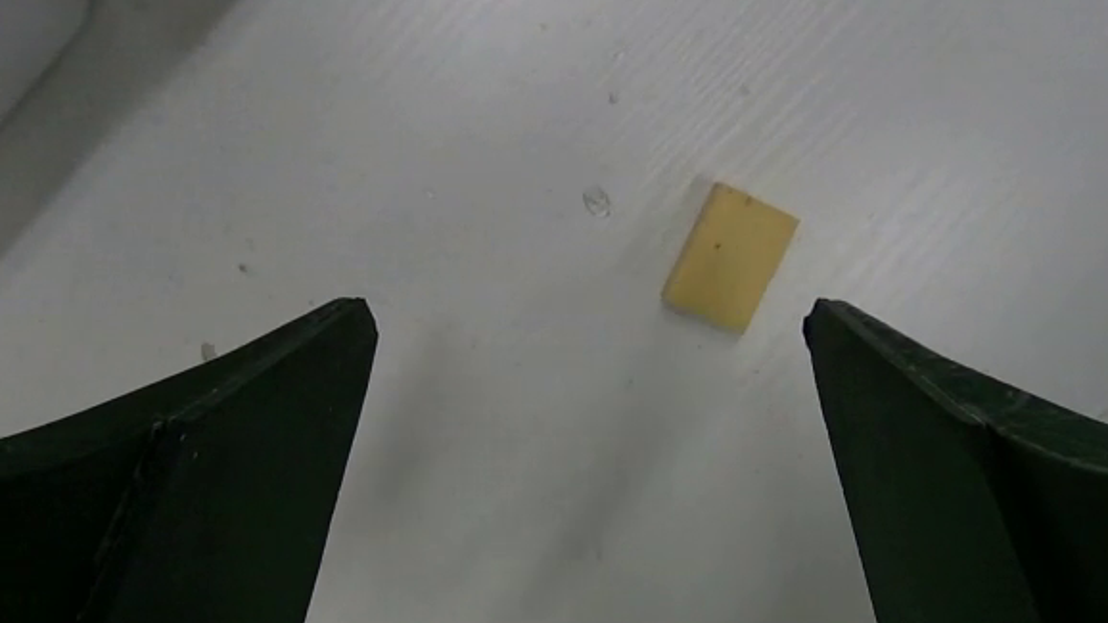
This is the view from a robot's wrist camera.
**Question:** Give the true size of the tan eraser along its longest axis. [millimetres] Just the number.
**Answer:** 32

**Question:** From this photo, how wide is the tan eraser, in millimetres? Just the number.
**Answer:** 23

